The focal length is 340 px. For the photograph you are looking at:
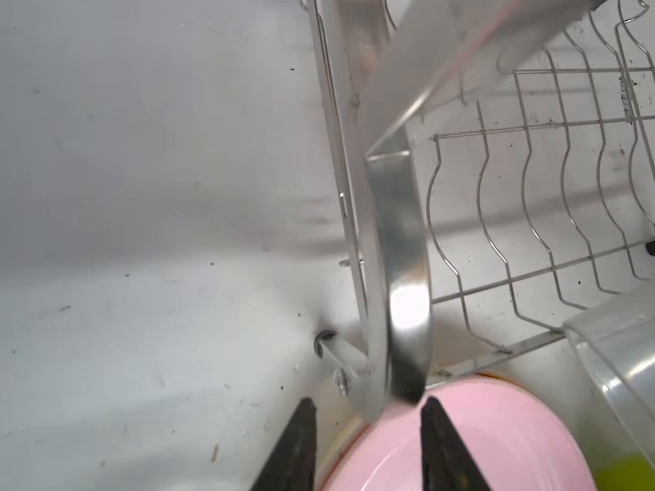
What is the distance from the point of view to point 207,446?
202mm

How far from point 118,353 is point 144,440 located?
0.044m

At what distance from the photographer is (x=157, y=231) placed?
0.669ft

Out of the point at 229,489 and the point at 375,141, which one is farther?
the point at 229,489

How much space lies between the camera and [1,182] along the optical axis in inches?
7.60

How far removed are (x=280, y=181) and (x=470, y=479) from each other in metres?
0.181

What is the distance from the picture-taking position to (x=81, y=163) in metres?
0.200

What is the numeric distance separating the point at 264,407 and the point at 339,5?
0.196 metres

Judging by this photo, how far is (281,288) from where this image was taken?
0.214 metres

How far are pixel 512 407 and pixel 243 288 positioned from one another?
17.3 centimetres

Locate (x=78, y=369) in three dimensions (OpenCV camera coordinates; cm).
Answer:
(-12.3, 5.7, 19.3)

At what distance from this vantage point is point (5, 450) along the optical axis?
0.186 meters

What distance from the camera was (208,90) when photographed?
215mm

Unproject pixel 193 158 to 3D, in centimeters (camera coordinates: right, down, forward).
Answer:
(-7.8, -4.9, 21.0)

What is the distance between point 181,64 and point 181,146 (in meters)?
0.048

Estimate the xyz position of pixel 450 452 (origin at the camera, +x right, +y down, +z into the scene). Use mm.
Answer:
(27, 41, 73)

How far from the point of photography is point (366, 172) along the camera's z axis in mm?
69

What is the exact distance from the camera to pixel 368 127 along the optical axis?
6.7 cm

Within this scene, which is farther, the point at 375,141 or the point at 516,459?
the point at 516,459

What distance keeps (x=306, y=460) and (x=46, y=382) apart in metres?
0.172

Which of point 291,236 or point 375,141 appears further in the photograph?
point 291,236
